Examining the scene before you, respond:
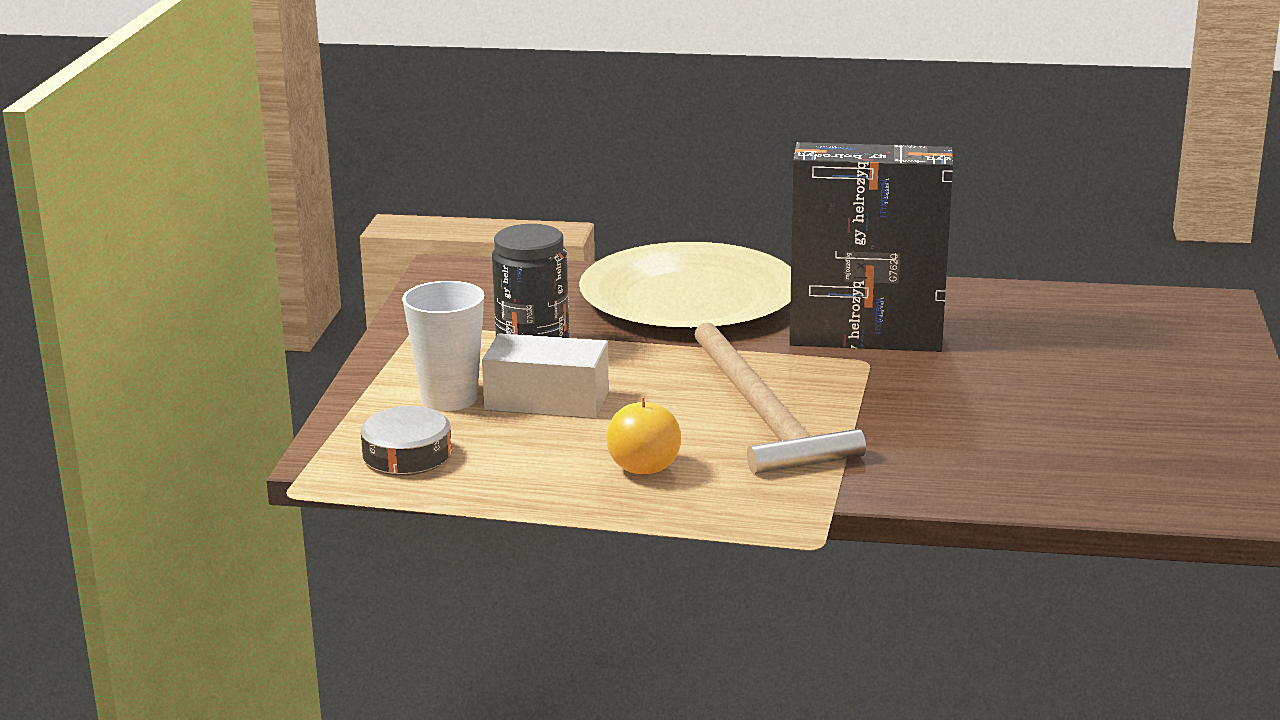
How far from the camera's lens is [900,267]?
6.635 feet

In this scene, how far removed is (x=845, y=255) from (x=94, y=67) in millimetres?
773

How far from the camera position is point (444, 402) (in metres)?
1.94

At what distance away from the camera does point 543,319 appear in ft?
6.60

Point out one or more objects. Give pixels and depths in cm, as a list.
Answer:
- plate (688, 284): 222.3 cm
- block (546, 375): 191.1 cm

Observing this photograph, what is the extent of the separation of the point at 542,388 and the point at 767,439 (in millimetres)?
229

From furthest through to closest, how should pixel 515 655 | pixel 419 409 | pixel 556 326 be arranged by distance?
pixel 515 655 > pixel 556 326 > pixel 419 409

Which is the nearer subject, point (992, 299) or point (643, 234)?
point (992, 299)

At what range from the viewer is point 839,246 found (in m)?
2.02

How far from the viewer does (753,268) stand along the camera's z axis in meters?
2.24

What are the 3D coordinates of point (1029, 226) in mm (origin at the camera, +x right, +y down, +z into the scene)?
(994, -341, 4946)

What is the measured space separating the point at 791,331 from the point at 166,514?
0.69 meters

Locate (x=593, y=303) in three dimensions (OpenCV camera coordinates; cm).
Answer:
(-5.1, -6.2, 213.6)

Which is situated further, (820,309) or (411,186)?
(411,186)

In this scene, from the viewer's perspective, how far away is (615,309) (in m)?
2.13

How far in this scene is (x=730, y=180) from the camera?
5287 millimetres

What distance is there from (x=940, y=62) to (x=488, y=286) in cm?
430.0

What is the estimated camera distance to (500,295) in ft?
6.60
